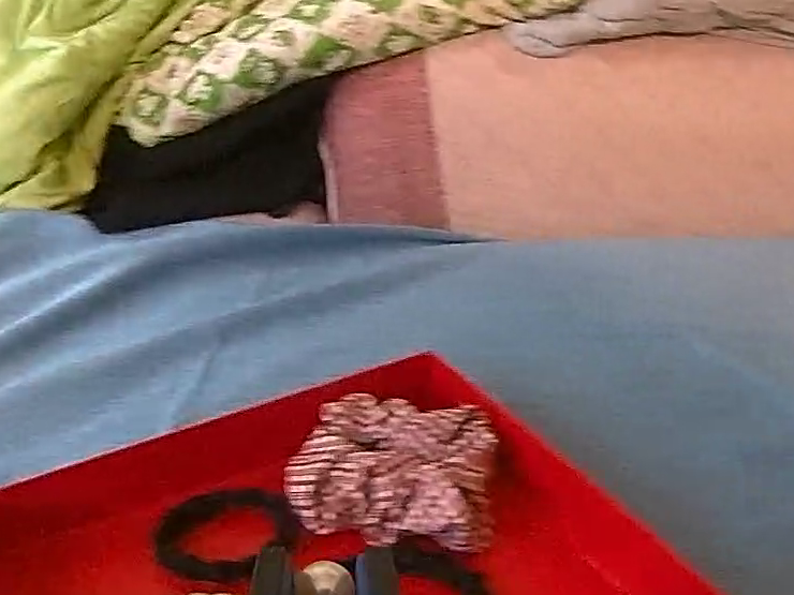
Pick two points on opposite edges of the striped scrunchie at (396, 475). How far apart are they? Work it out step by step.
Real size ≈ 8.4 cm
Edges: (288, 461), (491, 481)
Size in the image = √((491 - 288)² + (481 - 461)²) = 204 px
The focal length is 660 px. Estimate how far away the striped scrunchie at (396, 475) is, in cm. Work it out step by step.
Distance from the camera = focal length × real size / size in the image = 660 × 8.4 / 204 = 27.2 cm
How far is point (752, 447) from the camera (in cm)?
28.0
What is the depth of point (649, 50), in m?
0.498
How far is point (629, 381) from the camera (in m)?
0.343
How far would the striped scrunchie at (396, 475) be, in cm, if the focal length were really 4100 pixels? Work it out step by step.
Distance from the camera = focal length × real size / size in the image = 4100 × 8.4 / 204 = 168.8 cm
